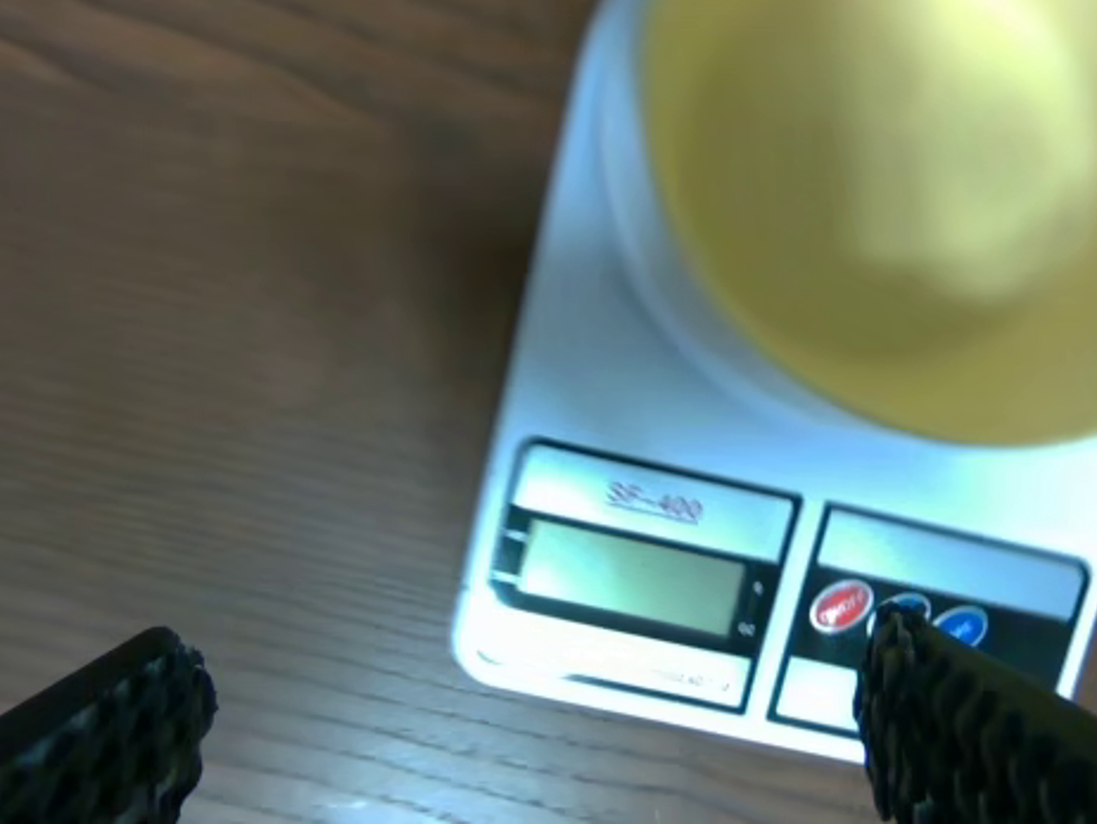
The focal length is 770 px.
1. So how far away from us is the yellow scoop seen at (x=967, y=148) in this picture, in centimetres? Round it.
Depth: 17 centimetres.
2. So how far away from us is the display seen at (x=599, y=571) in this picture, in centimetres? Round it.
Depth: 18 centimetres.
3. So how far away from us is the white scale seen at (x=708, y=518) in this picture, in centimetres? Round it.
Depth: 18 centimetres.
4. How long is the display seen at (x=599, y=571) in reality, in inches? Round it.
Roughly 2 inches at its longest.
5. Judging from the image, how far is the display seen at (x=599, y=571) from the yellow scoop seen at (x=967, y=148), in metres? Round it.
About 0.12 metres apart.
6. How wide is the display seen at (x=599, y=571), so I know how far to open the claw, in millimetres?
Just about 17 millimetres.
